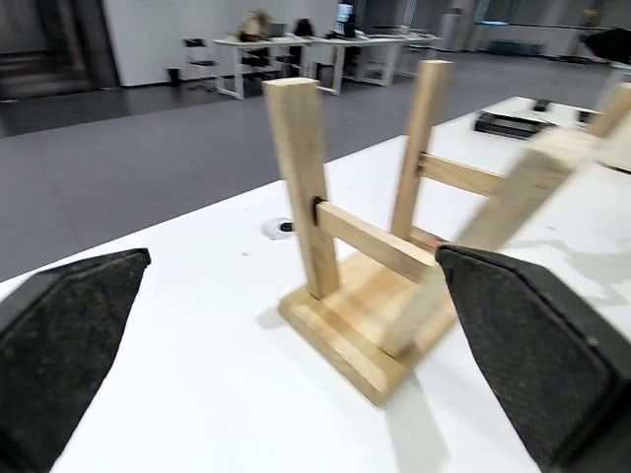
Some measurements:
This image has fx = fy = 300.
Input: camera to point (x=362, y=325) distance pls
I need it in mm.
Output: approx. 307 mm
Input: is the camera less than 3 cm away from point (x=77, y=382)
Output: nope
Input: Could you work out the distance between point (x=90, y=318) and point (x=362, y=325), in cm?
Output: approx. 26.7 cm
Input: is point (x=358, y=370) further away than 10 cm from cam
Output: yep
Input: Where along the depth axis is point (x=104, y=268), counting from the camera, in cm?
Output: approx. 7.6 cm
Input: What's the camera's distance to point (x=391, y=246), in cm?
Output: approx. 21.2 cm
